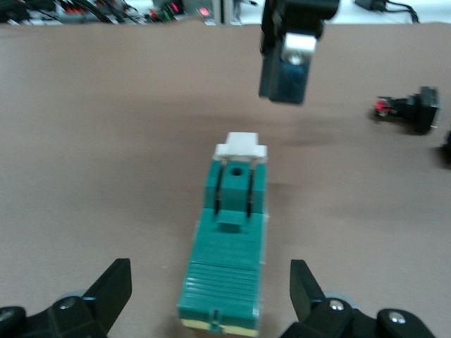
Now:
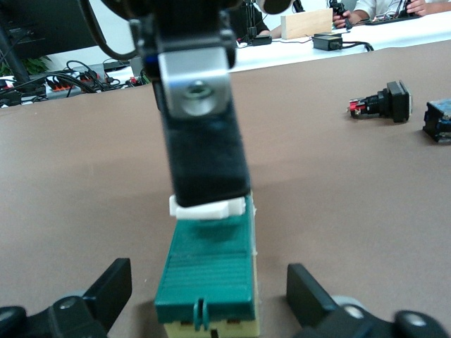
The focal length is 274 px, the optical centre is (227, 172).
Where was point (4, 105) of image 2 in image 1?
[12, 20]
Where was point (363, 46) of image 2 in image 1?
[408, 13]
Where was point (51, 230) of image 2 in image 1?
[76, 196]
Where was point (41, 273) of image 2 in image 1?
[72, 241]
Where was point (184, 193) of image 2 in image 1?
moved
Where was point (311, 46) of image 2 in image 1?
[351, 0]
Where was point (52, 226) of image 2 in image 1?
[77, 192]
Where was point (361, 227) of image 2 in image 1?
[357, 248]
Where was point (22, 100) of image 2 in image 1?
[30, 16]
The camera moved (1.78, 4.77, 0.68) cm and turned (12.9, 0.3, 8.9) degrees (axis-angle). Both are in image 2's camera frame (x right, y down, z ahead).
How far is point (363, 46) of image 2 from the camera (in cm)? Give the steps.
Same point in image 1: (408, 13)
Lens distortion: small
With the camera's turn undone = (408, 13) rotated by (-12.9, -0.3, -8.9) degrees = (368, 65)
Disparity in y = 65 - 46 = 19 px
Pixels from centre = 65 - 172 = -107 px
Depth = (focal length * move down - pixels from centre * move ahead) / disparity = (274 * 4.77 - (-107) * 0.68) / 19 = (1306.98 - (-72.76)) / 19 = 1379.74 / 19 = 72.6 cm
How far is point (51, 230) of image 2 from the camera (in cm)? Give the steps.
Same point in image 1: (76, 196)
Lens distortion: small
With the camera's turn undone = (76, 196) rotated by (-12.9, -0.3, -8.9) degrees = (76, 286)
Disparity in y = 286 - 230 = 56 px
Pixels from centre = 286 - 172 = 114 px
Depth = (focal length * move down - pixels from centre * move ahead) / disparity = (274 * 4.77 - 114 * 0.68) / 56 = (1306.98 - 77.52) / 56 = 1229.46 / 56 = 22.0 cm
